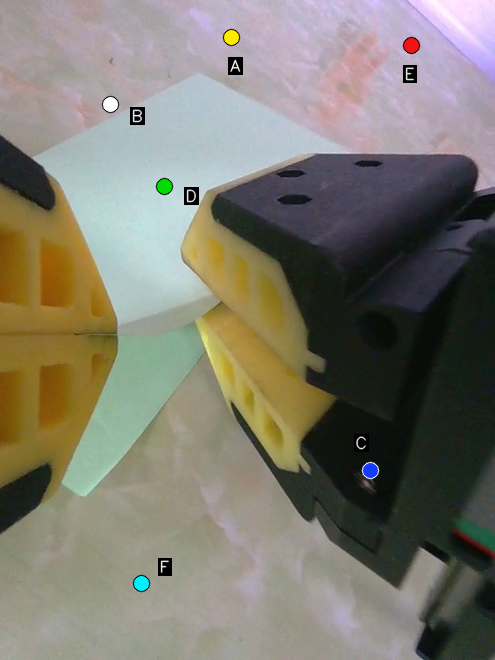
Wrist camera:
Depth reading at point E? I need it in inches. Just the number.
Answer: 15.2
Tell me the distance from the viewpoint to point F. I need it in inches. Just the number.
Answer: 4.6
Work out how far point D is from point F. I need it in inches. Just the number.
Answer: 6.0
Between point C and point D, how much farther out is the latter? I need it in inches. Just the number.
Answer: 4.0
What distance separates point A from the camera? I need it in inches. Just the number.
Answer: 10.2
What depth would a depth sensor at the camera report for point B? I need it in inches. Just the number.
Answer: 7.5
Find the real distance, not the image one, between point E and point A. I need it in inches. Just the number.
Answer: 8.9
